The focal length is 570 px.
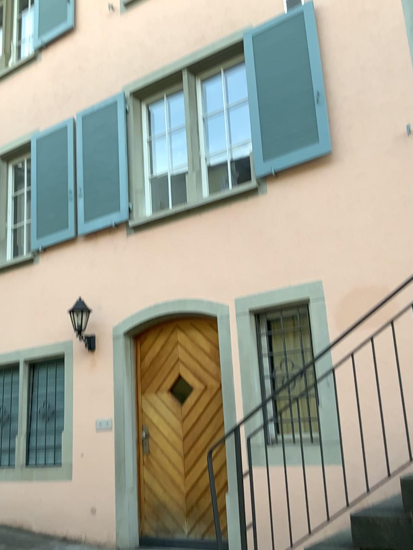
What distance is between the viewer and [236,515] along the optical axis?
3.34 metres

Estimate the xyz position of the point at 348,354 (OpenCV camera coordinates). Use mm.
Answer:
(1073, 600, 4297)

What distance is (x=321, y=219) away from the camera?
4.65 m

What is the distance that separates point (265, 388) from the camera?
4729 millimetres

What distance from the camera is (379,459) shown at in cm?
401

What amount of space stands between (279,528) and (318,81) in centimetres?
362

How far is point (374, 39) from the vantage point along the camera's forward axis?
465 cm

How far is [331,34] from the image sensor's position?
15.8 feet

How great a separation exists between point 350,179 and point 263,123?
0.94m

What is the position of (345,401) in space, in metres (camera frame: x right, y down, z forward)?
(1.04, 0.95, 4.23)

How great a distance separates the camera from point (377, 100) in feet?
15.0

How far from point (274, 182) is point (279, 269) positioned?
2.54 ft

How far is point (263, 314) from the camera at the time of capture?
16.1ft

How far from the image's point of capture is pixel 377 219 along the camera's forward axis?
14.4 feet

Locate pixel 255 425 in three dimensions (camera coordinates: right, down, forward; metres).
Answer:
(0.40, 1.22, 4.58)

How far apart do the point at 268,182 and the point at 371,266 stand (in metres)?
1.20
